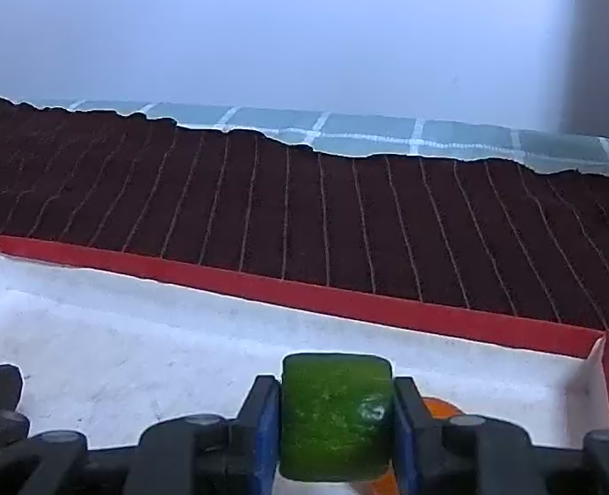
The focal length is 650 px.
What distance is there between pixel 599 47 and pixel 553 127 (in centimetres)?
11.9

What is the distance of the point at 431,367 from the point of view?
279 mm

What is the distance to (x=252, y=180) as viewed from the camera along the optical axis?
46.4cm

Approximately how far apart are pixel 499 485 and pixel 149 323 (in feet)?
0.841

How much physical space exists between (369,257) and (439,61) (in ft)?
1.589

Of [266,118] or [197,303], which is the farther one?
[266,118]

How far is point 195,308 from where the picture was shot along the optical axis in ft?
0.991

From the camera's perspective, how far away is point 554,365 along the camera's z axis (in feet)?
0.866

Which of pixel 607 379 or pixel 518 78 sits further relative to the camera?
pixel 518 78

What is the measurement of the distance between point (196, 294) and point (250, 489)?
21.3 centimetres

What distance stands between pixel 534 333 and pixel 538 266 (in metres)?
0.113

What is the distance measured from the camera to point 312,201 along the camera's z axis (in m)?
0.436

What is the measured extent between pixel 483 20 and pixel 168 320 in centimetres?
59.6

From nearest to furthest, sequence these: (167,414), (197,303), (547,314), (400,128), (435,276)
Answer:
1. (167,414)
2. (197,303)
3. (547,314)
4. (435,276)
5. (400,128)

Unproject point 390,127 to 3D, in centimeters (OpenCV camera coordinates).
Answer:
(7.7, -10.8, 57.6)

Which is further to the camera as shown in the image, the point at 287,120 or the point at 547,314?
the point at 287,120

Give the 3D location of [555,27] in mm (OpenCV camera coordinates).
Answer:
(298, -262, 709)

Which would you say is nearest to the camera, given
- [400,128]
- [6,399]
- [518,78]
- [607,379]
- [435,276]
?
[6,399]

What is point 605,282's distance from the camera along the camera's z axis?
13.81 inches

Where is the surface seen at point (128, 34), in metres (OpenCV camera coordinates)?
(-0.259, -0.309, 0.898)

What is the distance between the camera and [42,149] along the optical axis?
1.710 feet

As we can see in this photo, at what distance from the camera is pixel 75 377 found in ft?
0.914

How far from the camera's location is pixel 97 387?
0.900ft
